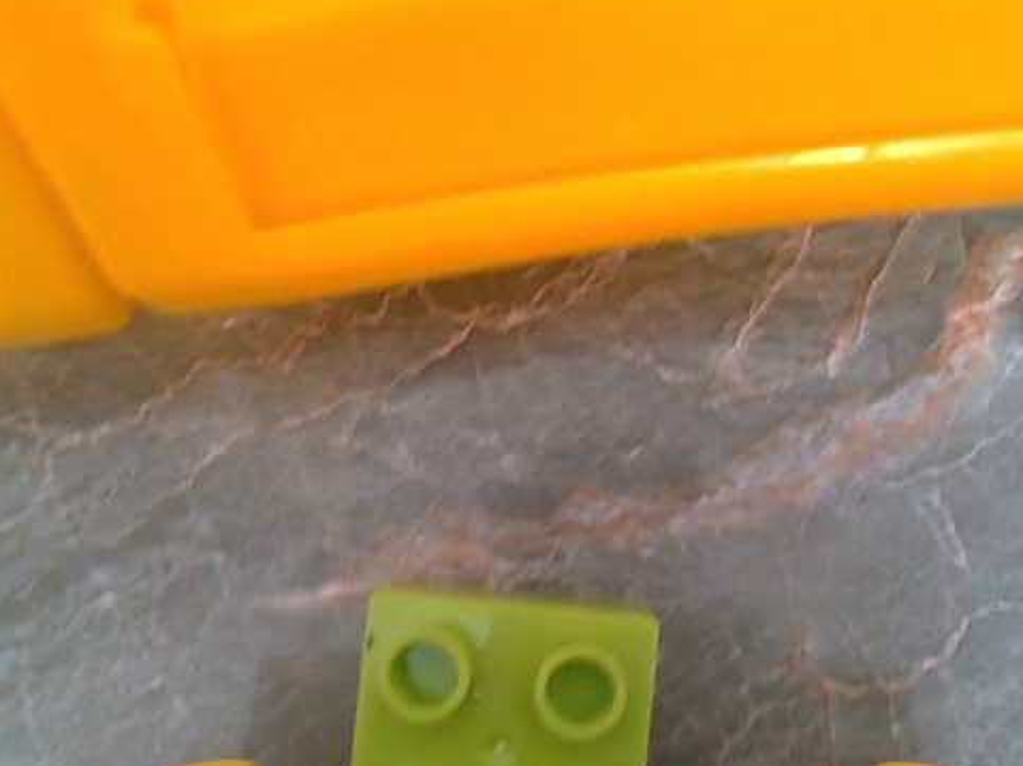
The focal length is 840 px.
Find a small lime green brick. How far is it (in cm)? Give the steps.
Pixel: (502, 732)
Edge pixels: (354, 731), (645, 760)
Span in the image = sqrt((645 - 354)^2 + (760 - 731)^2) = 292 px
True span ≈ 3.1 cm
Depth = focal length * true span / span in the image = 840 * 3.1 / 292 = 8.9 cm
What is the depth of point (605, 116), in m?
0.07
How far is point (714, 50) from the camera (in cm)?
6.9
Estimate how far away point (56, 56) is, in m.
0.06
